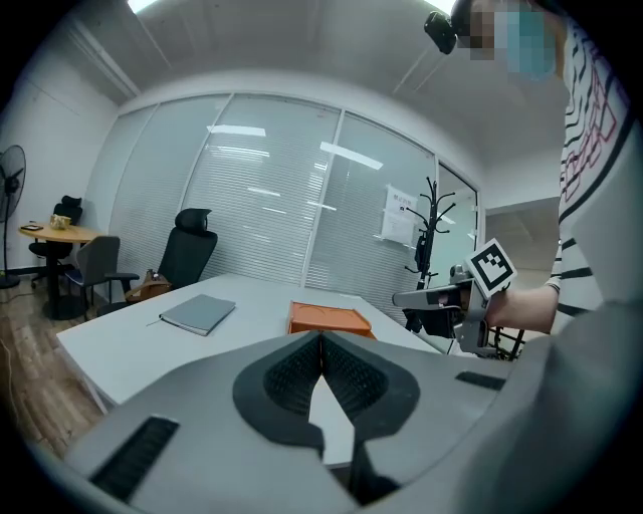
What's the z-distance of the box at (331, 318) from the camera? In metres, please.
0.456
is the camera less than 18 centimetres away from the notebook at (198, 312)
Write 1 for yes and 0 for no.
0
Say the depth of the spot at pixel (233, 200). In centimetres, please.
100.3
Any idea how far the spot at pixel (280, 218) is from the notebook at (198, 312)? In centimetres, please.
83.4
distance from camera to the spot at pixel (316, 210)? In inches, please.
43.4
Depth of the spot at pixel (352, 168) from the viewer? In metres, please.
1.140
